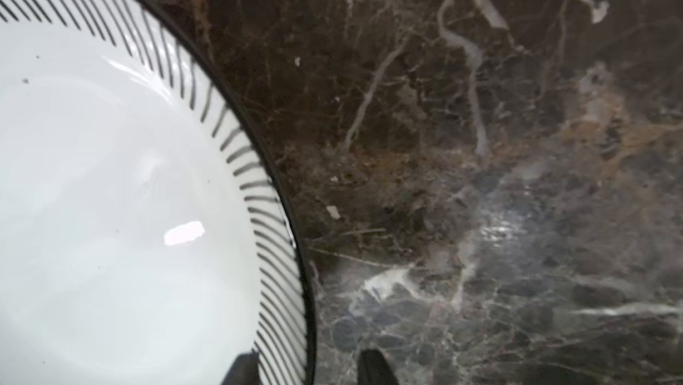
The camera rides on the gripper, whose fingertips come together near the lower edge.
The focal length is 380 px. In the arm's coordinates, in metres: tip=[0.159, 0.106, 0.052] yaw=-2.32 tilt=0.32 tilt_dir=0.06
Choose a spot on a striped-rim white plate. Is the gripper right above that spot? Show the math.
Striped-rim white plate: at (40, 251)
Going straight down, the gripper lands at: (311, 351)
Gap right in the image: about -0.118 m
Gap up in the image: about 0.002 m
Image right, in the arm's axes = (cos(yaw), sin(yaw)) = (cos(-2.32), sin(-2.32)) = (-0.681, -0.732)
Image up, in the arm's axes = (-sin(yaw), cos(yaw)) = (0.732, -0.681)
Move = gap right * image right + gap up * image up = -0.118 * (-0.681, -0.732) + 0.002 * (0.732, -0.681) = (0.082, 0.085) m
Target = tip + move = (0.159, 0.106) + (0.082, 0.085) = (0.241, 0.191) m
Distance to move = sqrt(0.082^2 + 0.085^2) = 0.118 m
Lined up (within 0.02 m)? 0.118 >= 0.02, so no
